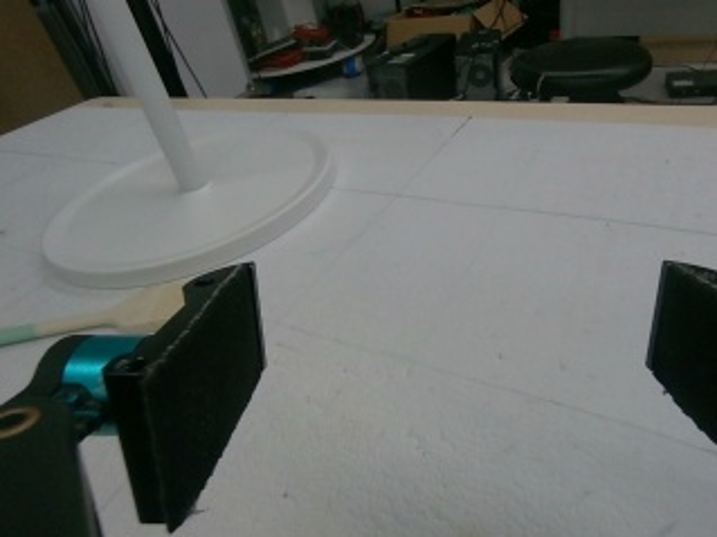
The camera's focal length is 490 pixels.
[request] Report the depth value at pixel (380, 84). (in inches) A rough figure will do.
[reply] 68 in from the camera.
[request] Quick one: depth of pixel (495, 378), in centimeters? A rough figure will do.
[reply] 19 cm from the camera.
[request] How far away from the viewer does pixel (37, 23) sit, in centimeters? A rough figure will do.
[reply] Depth: 181 cm.
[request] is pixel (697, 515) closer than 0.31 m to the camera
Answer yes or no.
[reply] Yes
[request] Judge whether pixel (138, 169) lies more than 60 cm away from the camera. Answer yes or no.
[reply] No
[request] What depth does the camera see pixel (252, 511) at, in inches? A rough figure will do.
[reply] That's 7 in.
